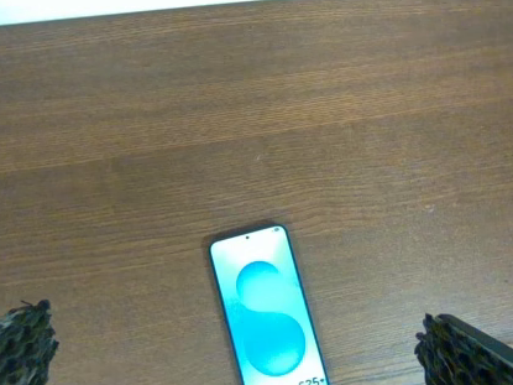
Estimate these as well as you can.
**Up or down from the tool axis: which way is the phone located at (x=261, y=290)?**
Down.

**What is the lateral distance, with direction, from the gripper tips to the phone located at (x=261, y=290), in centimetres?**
Right: 1.6 cm.

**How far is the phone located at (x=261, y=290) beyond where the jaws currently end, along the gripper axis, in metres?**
0.218 m.

